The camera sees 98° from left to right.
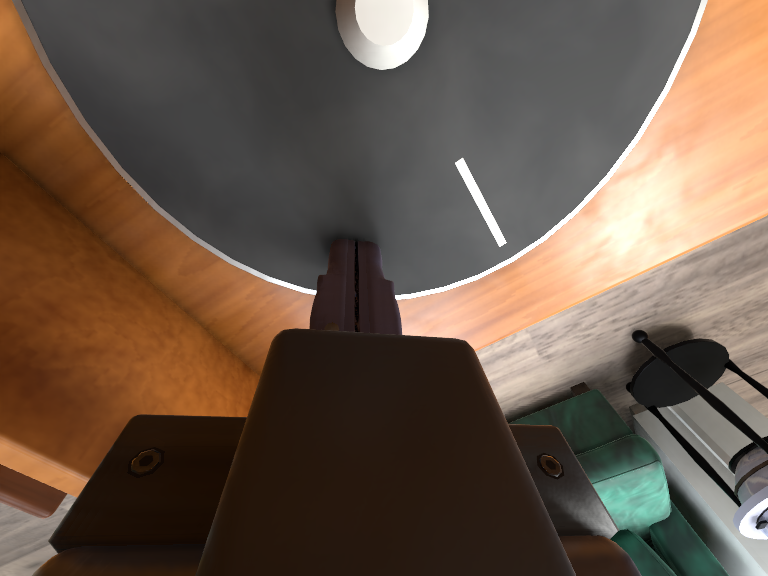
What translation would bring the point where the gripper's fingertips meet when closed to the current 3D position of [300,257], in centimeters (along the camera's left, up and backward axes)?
(2.7, -0.1, 0.2)

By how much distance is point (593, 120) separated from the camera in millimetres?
143

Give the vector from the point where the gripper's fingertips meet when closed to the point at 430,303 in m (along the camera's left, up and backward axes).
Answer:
(-0.043, -0.026, -0.038)

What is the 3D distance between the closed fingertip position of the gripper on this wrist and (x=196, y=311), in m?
0.104

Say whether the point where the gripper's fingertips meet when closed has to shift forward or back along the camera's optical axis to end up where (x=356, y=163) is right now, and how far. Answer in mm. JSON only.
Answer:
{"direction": "back", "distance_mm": 23}

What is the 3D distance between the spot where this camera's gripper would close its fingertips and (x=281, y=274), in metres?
0.039

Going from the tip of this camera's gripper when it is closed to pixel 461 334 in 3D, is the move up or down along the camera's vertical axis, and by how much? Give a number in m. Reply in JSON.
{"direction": "down", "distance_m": 0.047}

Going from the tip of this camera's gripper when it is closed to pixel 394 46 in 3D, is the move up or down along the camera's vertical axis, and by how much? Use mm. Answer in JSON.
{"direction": "up", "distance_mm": 68}

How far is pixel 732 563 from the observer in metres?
1.407

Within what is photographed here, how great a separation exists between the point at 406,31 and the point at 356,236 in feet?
0.268

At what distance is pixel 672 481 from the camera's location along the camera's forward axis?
162.3 centimetres

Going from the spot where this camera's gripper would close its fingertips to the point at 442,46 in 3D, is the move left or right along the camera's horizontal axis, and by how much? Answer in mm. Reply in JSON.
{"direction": "right", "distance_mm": 37}

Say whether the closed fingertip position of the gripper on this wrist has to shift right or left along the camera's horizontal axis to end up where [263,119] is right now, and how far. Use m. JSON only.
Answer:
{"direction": "left", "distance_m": 0.033}

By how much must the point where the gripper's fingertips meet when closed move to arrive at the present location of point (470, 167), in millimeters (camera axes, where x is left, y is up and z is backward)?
(-53, 38, 18)

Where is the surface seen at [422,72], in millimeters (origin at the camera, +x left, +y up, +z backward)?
(-15, 83, -129)

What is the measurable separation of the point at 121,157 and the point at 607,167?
0.693 feet

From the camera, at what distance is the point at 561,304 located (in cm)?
21.4

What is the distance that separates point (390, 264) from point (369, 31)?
9.5cm

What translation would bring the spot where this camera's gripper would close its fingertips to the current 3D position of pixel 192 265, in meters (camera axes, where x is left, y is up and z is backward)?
(0.089, -0.004, -0.013)

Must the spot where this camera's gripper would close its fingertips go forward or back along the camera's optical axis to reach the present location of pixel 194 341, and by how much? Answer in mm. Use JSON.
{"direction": "forward", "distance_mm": 22}
